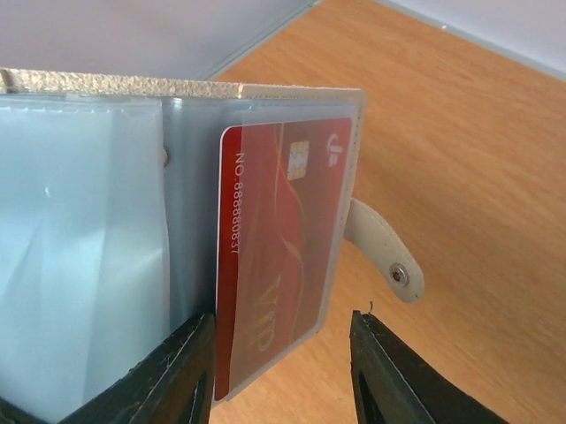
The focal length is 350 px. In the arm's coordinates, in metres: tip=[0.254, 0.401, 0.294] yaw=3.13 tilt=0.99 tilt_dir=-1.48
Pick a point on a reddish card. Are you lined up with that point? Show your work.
Reddish card: at (268, 253)
Going straight down, the gripper lands at: (326, 389)
Gap right in the picture ≈ -0.002 m
Gap up in the picture ≈ 0.019 m
Picture right, in the arm's axes = (cos(yaw), sin(yaw)) = (cos(3.13), sin(3.13)) = (-1.000, 0.012)
Picture up, in the arm's axes = (-sin(yaw), cos(yaw)) = (-0.012, -1.000)
Move = gap right × picture right + gap up × picture up = -0.002 × (-1.000, 0.012) + 0.019 × (-0.012, -1.000) = (0.002, -0.019) m
Target = tip + move = (0.254, 0.401) + (0.002, -0.019) = (0.256, 0.382) m
Distance to move = √(0.002² + (-0.019)²) = 0.019 m
Lined up (within 0.02 m)? 0.019 < 0.02, so yes
